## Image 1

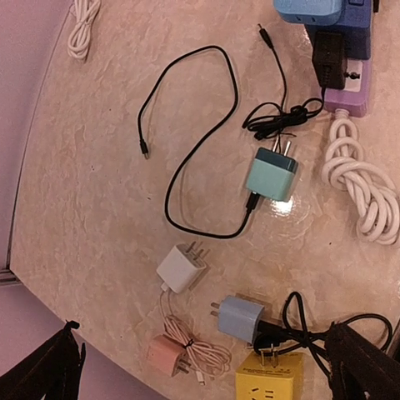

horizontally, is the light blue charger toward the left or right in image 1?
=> right
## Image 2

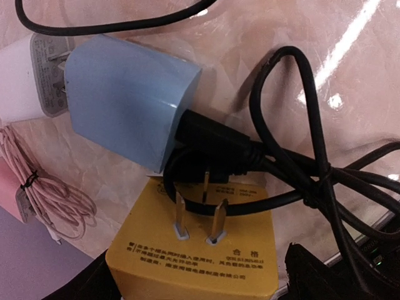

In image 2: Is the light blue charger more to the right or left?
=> left
